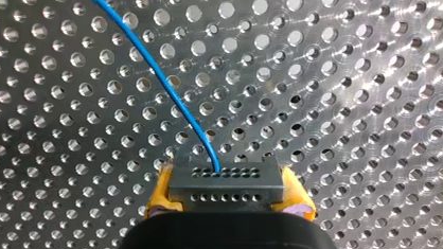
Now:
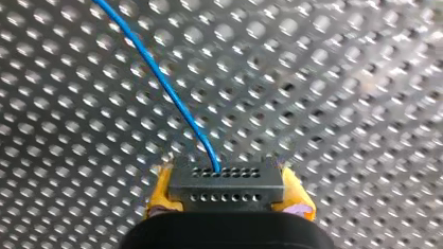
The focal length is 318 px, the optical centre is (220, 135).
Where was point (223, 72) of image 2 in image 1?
[228, 84]
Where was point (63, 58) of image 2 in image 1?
[62, 75]
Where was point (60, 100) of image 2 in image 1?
[60, 117]
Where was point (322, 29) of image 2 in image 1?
[328, 40]
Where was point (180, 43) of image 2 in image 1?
[185, 57]
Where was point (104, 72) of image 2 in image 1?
[106, 88]
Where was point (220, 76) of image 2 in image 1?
[225, 89]
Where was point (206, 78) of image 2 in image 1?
[210, 91]
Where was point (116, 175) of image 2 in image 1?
[119, 191]
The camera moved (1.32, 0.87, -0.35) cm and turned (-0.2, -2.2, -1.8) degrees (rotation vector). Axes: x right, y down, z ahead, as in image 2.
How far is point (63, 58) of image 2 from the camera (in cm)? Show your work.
In image 1: (62, 75)
Lens distortion: small
With the camera's turn undone = (62, 75) rotated by (0.2, 2.2, 1.8) degrees = (79, 70)
Disparity in x = 79 - 63 = 16 px
Pixels from centre = 79 - 220 = -141 px
Depth = (focal length * move right - pixels from centre * move ahead) / disparity = (318 * 1.32 - (-141) * (-0.35)) / 16 = (419.76 - 49.35) / 16 = 370.41 / 16 = 23.2 cm
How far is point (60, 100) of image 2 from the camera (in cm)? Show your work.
In image 1: (60, 117)
Lens distortion: small
With the camera's turn undone = (60, 117) rotated by (0.2, 2.2, 1.8) degrees = (76, 111)
Disparity in x = 76 - 60 = 16 px
Pixels from centre = 76 - 220 = -144 px
Depth = (focal length * move right - pixels from centre * move ahead) / disparity = (318 * 1.32 - (-144) * (-0.35)) / 16 = (419.76 - 50.4) / 16 = 369.36 / 16 = 23.1 cm
